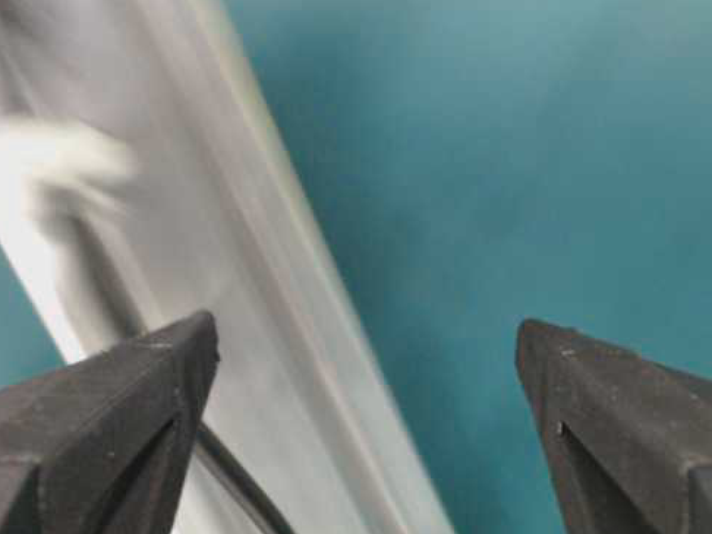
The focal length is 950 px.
Prompt: Say the depth of point 635,438.
[A] 97 mm
[B] 187 mm
[C] 51 mm
[D] 360 mm
Response: [A] 97 mm

Prompt: So is point 396,212 further from the camera than 500 mm, would you say?
[A] No
[B] Yes
Response: [A] No

Prompt: Compute the norm of the vector from point 605,334 to point 381,27.
[A] 106 mm
[B] 224 mm
Response: [A] 106 mm

Prompt: How far back from the lens is point 299,376?
[A] 90 mm
[B] 140 mm
[C] 218 mm
Response: [C] 218 mm

